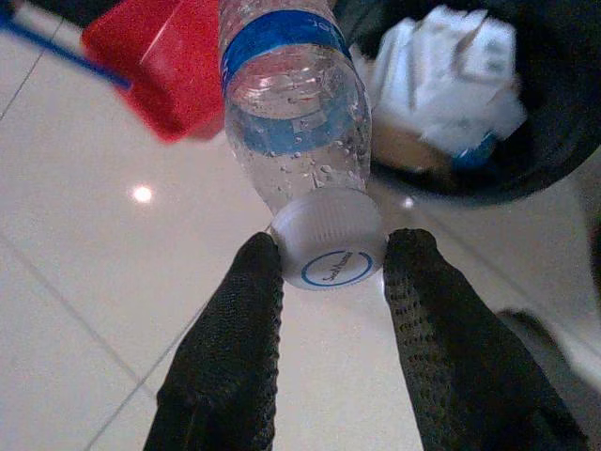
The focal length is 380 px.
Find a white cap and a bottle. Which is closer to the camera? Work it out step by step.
White cap: pixel (329, 234), depth: about 9.2 cm
Bottle: pixel (299, 119), depth: about 12.1 cm
Depths: 9.2 < 12.1
Closer to the camera: white cap
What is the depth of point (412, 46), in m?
0.41
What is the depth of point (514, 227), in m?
0.55
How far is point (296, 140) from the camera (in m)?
0.12
